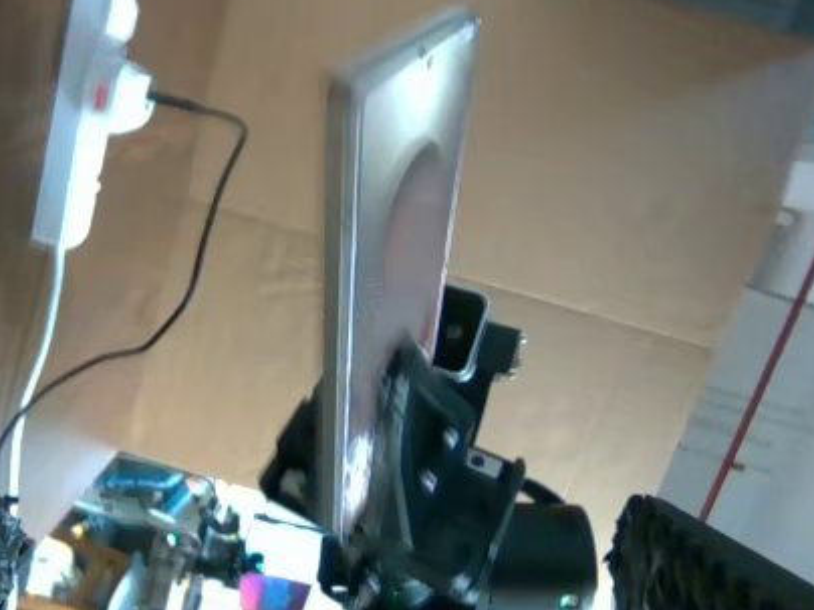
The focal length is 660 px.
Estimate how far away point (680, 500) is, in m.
2.89
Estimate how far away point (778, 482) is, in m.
2.73
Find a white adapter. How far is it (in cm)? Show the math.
Pixel: (101, 89)
Endpoints: (52, 104), (146, 119)
Size in the image = √((146 − 52)² + (119 − 104)²) = 95 px
True size ≈ 6.7 cm
Distance from the camera = focal length × true size / size in the image = 660 × 6.7 / 95 = 46.5 cm
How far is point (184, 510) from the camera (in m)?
2.19
